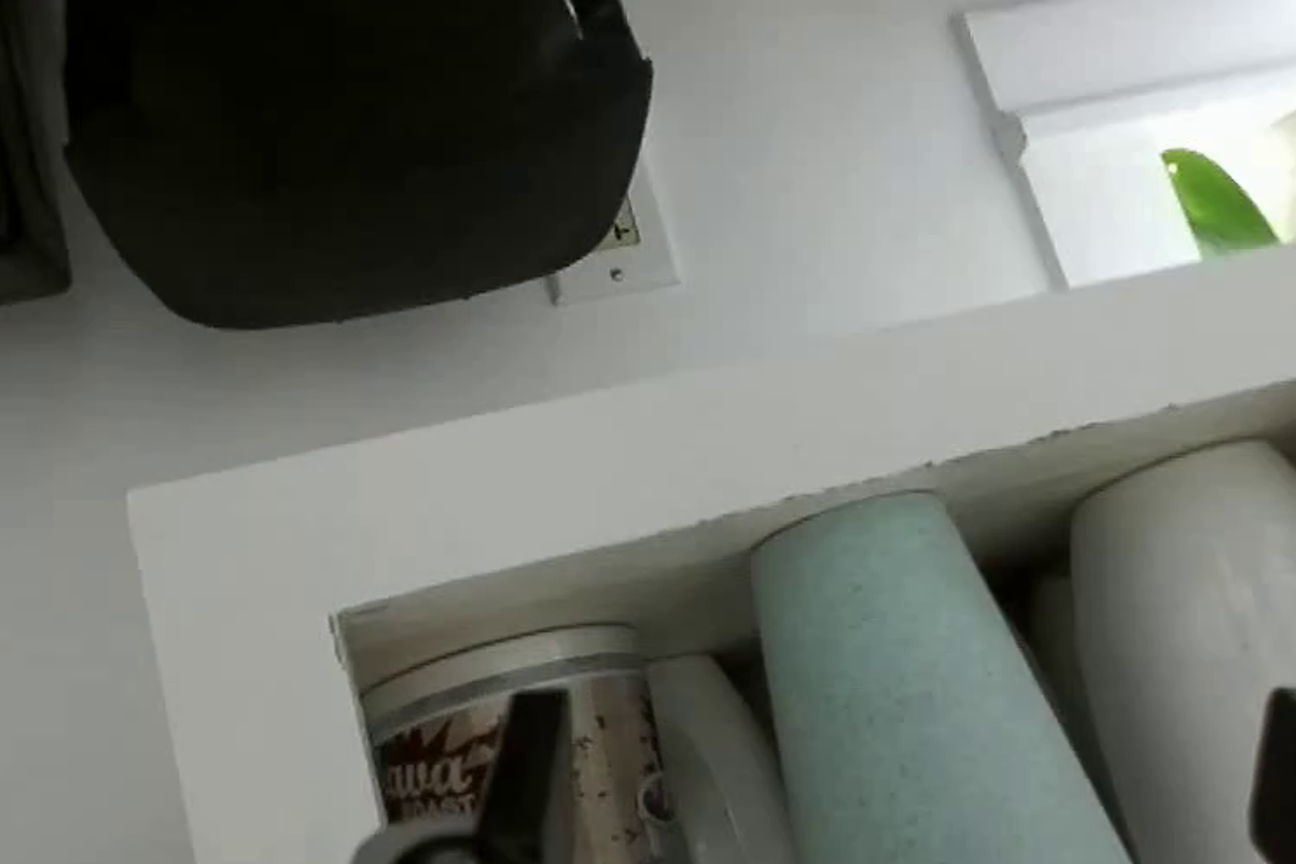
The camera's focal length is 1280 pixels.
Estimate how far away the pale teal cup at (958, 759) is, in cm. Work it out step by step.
Actual span ≈ 6.9 cm
Opposite edges: (793, 834), (1055, 716)
Span in pixels = √((1055 − 793)² + (834 − 716)²) = 287 px
Distance from the camera = focal length × actual span / span in pixels = 1280 × 6.9 / 287 = 30.8 cm
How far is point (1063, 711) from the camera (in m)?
0.43
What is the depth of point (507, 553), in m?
0.29
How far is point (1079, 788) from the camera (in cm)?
29.7
